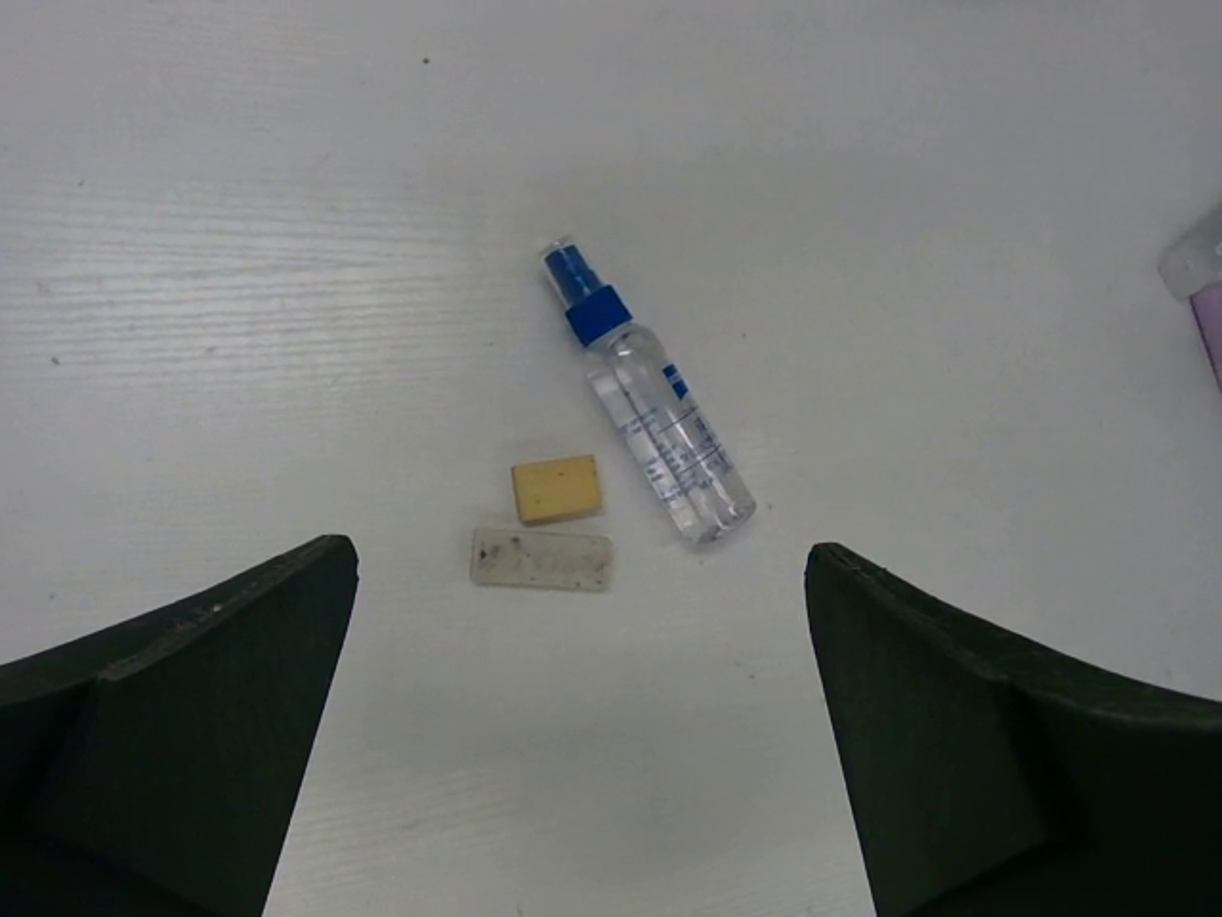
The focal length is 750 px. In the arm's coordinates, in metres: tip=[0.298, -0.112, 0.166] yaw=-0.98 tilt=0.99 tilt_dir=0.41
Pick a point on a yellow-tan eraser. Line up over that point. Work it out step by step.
Yellow-tan eraser: pixel (554, 491)
Where the gripper would land: (492, 544)
Gap right in the picture ~ 0.024 m
Gap up in the picture ~ 0.020 m
Picture right, in the arm's axes = (cos(yaw), sin(yaw)) = (cos(-0.98), sin(-0.98)) = (0.557, -0.830)
Picture up, in the arm's axes = (-sin(yaw), cos(yaw)) = (0.830, 0.557)
Move = gap right * picture right + gap up * picture up = 0.024 * (0.557, -0.830) + 0.020 * (0.830, 0.557) = (0.030, -0.009) m
Target = tip + move = (0.298, -0.112) + (0.030, -0.009) = (0.328, -0.121) m
Length of the move = sqrt(0.030**2 + (-0.009)**2) = 0.031 m
Lined up before moving (within 0.02 m)? 0.031 >= 0.02, so no
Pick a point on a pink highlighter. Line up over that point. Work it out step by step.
Pink highlighter: pixel (1190, 268)
Where the gripper would land: (492, 544)
Gap right in the picture ~ 0.357 m
Gap up in the picture ~ 0.141 m
Picture right, in the arm's axes = (cos(yaw), sin(yaw)) = (cos(-0.98), sin(-0.98)) = (0.557, -0.830)
Picture up, in the arm's axes = (-sin(yaw), cos(yaw)) = (0.830, 0.557)
Move = gap right * picture right + gap up * picture up = 0.357 * (0.557, -0.830) + 0.141 * (0.830, 0.557) = (0.316, -0.218) m
Target = tip + move = (0.298, -0.112) + (0.316, -0.218) = (0.614, -0.330) m
Length of the move = sqrt(0.316**2 + (-0.218)**2) = 0.384 m
Lined up before moving (within 0.02 m)? 0.384 >= 0.02, so no
